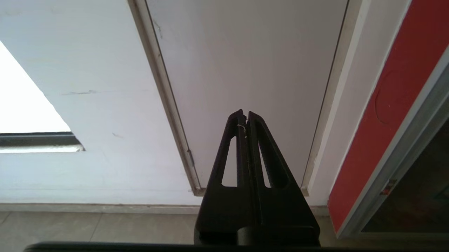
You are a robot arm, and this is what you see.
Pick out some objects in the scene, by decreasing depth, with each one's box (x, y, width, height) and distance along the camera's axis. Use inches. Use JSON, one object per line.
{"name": "window", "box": [0, 41, 84, 112], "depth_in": 38.9}
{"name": "white door", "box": [148, 0, 199, 187], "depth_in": 26.6}
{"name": "white door", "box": [0, 0, 201, 204], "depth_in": 26.4}

